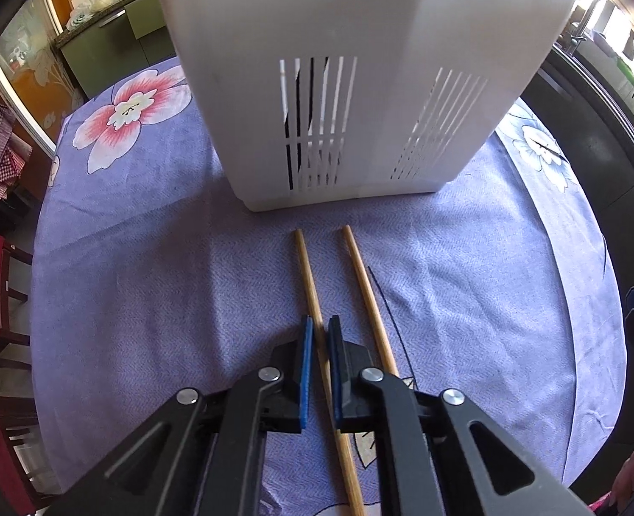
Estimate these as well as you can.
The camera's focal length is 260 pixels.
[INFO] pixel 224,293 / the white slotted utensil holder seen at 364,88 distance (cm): 11.6
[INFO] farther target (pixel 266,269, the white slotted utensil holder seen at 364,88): pixel 266,269
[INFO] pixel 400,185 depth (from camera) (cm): 14.3
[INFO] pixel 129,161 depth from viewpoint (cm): 16.4
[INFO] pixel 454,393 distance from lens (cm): 6.5
